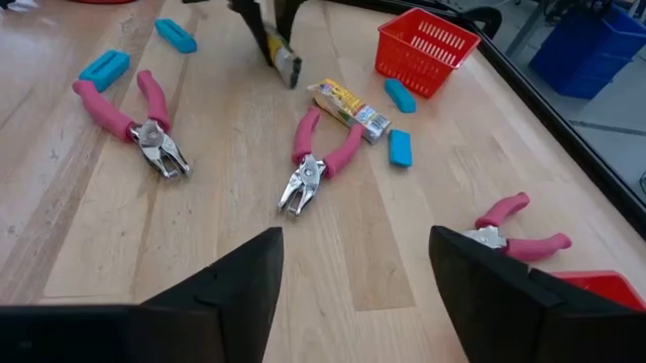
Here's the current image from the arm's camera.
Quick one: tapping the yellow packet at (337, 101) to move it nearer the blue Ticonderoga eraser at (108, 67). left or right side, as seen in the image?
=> Right
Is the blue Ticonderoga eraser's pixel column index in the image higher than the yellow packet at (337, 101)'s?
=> No
